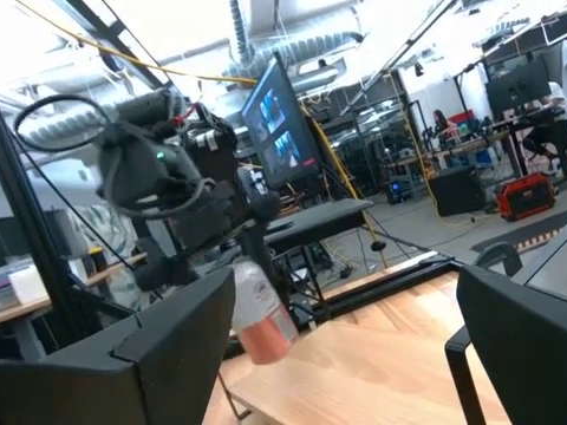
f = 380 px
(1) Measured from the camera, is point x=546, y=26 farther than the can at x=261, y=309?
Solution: yes
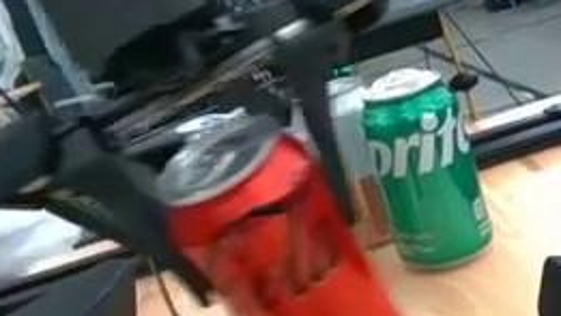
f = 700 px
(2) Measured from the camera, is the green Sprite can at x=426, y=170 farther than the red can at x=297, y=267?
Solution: yes
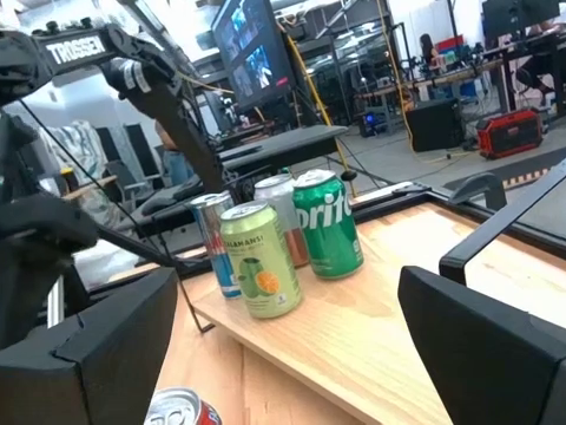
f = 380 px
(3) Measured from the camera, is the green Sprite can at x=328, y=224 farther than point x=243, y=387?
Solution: yes
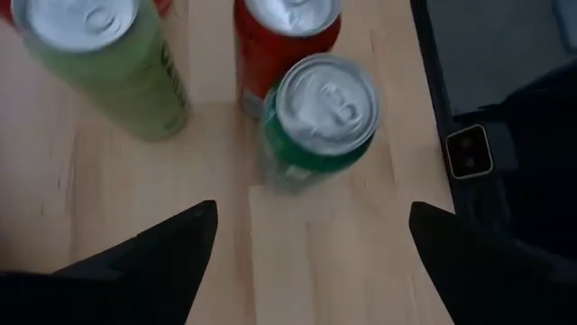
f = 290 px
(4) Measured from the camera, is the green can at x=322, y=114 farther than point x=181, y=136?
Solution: no
